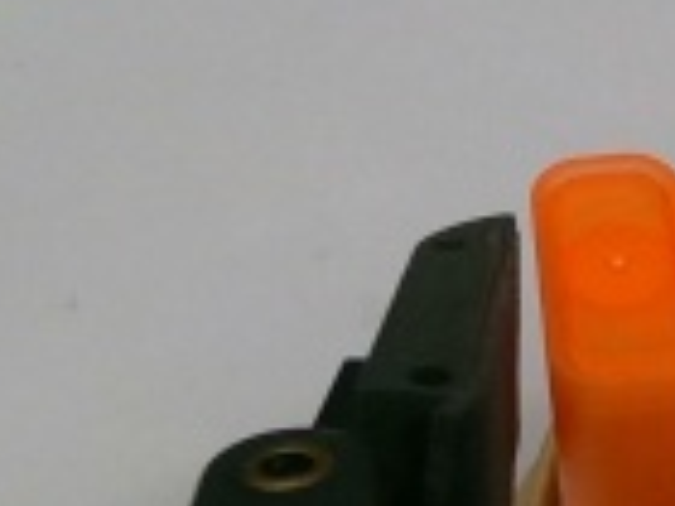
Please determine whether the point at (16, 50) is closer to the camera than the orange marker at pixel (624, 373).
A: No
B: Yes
A
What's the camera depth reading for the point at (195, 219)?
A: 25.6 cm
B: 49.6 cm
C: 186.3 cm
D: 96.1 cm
A
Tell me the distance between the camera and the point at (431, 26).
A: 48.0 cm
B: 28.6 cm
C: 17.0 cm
B
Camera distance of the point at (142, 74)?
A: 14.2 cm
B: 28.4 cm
B
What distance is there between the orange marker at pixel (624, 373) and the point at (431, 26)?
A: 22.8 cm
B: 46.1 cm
A
